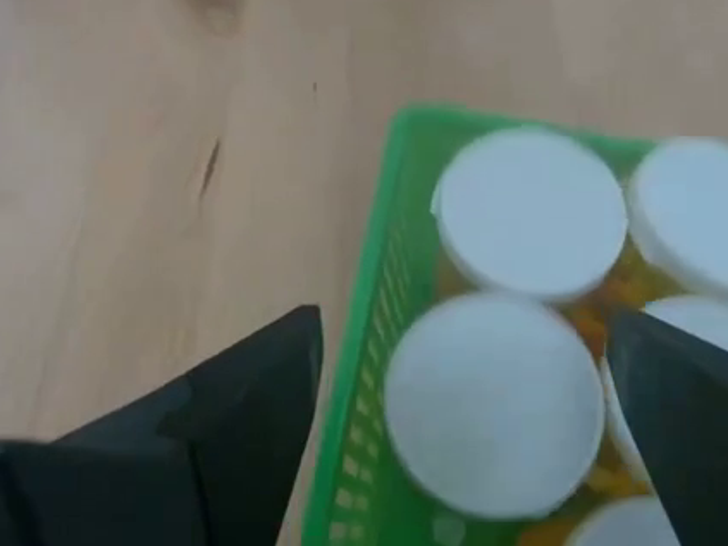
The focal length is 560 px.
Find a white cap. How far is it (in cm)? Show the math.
Pixel: (493, 390)
Edge pixels: (493, 293), (493, 519)
Apparent size = 519 - 293 = 226 px
Actual size: about 4.5 cm
Depth = focal length * actual size / apparent size = 560 * 4.5 / 226 = 11.2 cm
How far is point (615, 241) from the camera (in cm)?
12.9
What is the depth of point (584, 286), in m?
0.12
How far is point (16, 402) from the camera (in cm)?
17.2
